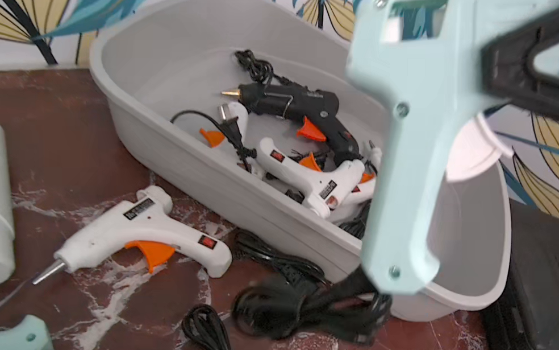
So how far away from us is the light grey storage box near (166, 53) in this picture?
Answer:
50.6 centimetres.
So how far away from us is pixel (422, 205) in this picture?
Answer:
14.3 centimetres.
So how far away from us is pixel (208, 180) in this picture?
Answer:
36.8 centimetres.
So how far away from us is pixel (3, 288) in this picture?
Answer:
31.3 centimetres.
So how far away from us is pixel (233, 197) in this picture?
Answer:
36.7 centimetres.
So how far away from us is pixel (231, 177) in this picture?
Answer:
33.9 centimetres.
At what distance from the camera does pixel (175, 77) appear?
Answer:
52.9 centimetres.
